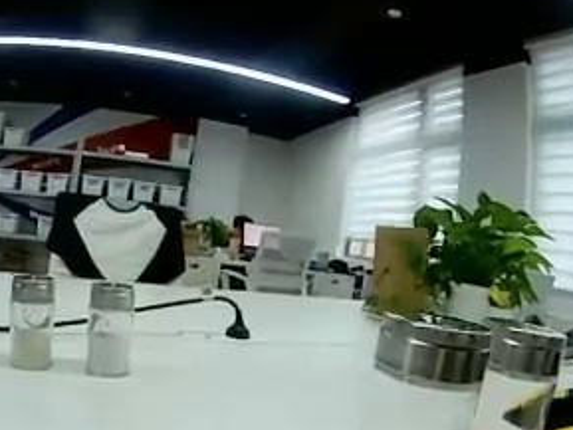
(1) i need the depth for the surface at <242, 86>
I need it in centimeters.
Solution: Maybe 494.3 centimeters.
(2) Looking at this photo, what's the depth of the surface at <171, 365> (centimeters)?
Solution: The camera is 42.8 centimeters from the surface at <171, 365>.
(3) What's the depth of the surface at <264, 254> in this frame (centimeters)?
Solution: Estimated at 277.2 centimeters.
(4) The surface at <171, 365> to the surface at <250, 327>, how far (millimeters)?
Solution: About 278 millimeters.
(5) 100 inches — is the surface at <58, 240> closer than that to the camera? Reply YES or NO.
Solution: YES.
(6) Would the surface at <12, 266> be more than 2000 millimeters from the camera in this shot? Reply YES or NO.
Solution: YES.
